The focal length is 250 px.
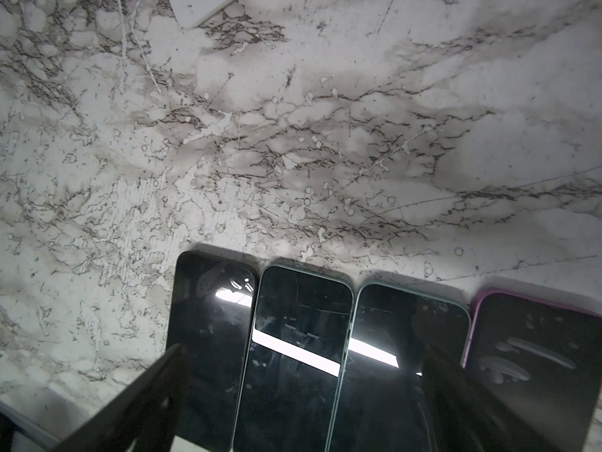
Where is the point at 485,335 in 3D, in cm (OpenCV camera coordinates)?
(11.5, 6.3, 15.8)

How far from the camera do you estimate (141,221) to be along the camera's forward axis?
224 mm

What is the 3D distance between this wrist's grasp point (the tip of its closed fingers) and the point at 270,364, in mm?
111

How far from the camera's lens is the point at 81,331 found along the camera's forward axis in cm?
24.6

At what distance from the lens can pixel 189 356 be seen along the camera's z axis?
0.209 metres

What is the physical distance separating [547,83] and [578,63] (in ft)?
0.060

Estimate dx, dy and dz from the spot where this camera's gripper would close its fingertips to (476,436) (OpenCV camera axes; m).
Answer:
(0.047, 0.006, -0.027)

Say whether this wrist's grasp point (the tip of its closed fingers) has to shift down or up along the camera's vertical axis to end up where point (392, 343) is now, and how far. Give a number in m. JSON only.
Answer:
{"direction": "down", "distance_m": 0.026}

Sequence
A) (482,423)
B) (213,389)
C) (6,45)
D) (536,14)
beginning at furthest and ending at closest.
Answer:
(6,45) → (213,389) → (536,14) → (482,423)

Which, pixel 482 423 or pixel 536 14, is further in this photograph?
pixel 536 14

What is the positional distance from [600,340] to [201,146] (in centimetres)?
28.6

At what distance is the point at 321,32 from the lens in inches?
7.06

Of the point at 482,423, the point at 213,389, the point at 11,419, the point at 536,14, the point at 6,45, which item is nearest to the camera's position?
the point at 482,423

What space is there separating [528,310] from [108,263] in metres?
0.324

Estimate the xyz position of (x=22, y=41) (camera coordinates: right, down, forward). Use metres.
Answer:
(-0.275, -0.171, 0.245)

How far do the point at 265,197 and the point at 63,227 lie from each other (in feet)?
0.679

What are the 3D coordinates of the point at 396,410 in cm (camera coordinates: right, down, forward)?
(6.5, 11.7, 17.5)

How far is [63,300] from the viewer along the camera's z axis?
0.249 m

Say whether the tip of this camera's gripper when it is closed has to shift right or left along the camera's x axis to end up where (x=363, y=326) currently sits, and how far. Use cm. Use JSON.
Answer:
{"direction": "right", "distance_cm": 4.3}

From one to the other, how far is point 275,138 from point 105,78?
0.171m

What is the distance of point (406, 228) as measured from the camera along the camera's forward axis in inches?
6.87

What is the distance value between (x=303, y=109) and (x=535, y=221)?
6.59 inches

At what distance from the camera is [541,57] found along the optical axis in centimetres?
15.0

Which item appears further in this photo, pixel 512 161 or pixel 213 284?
pixel 213 284

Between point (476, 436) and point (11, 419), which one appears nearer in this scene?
point (476, 436)

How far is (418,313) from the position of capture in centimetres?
16.6

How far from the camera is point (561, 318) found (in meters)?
0.147
